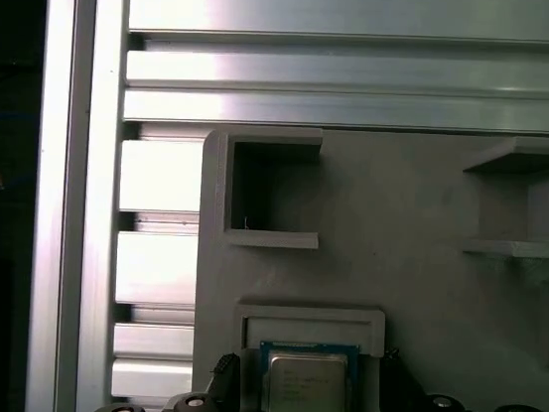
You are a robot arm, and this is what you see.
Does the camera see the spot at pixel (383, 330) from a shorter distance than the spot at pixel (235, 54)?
Yes
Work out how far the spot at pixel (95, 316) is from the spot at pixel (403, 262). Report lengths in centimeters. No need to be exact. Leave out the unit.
13
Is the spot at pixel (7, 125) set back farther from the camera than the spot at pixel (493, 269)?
Yes
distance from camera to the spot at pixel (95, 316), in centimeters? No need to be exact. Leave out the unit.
17
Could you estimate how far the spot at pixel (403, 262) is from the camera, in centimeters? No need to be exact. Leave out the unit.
16
